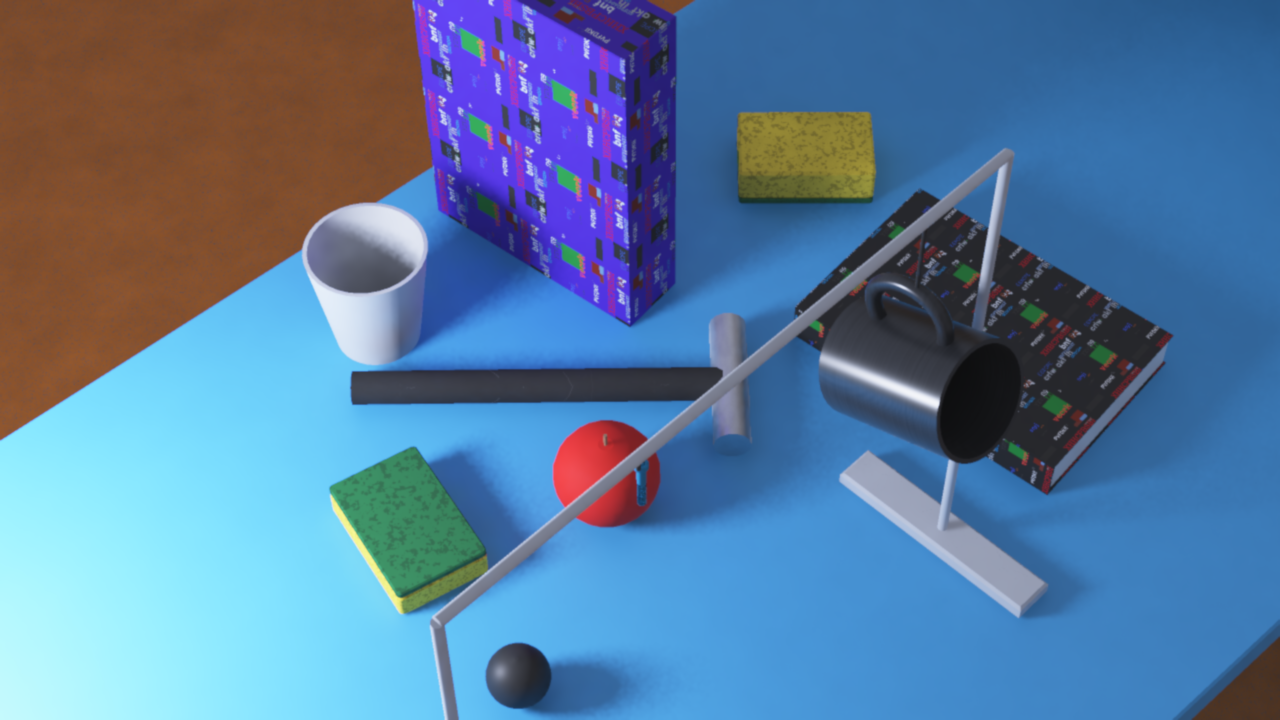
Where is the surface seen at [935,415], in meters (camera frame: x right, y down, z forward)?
(0.165, 0.031, 1.213)

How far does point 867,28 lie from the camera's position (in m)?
1.82

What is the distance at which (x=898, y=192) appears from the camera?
170.1cm

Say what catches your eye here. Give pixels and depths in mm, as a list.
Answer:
- sponge (805, 157): 1677 mm
- box (559, 137): 1514 mm

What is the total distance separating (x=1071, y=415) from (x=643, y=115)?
14.44 inches

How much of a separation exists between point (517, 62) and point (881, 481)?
38.3cm

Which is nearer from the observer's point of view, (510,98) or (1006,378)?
(1006,378)

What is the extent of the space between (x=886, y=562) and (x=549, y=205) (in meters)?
0.35

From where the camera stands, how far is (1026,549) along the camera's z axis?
149.3 cm

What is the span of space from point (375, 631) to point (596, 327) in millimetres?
299

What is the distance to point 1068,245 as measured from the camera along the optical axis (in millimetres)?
1665

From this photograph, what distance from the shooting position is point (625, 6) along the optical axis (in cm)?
143.7

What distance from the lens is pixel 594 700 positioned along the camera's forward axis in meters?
1.42

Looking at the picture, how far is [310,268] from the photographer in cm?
154.4

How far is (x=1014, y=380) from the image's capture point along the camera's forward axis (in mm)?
1259

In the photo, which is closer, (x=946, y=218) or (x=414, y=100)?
(x=946, y=218)

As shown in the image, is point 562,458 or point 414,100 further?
point 414,100

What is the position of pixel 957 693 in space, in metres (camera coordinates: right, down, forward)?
(0.208, 0.218, 1.423)
